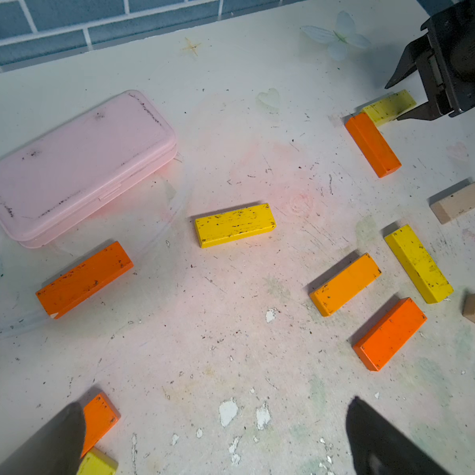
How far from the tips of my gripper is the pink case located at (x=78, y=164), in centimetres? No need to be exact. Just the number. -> 27
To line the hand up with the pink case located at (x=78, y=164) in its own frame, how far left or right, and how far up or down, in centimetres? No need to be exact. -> left by 14, then up by 4
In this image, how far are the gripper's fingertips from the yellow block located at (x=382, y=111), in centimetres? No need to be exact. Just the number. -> 44
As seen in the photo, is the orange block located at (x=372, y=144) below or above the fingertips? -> above
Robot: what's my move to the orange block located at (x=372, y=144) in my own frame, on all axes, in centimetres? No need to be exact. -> right by 21, then up by 5, then forward by 32
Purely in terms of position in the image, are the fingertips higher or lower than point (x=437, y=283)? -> lower
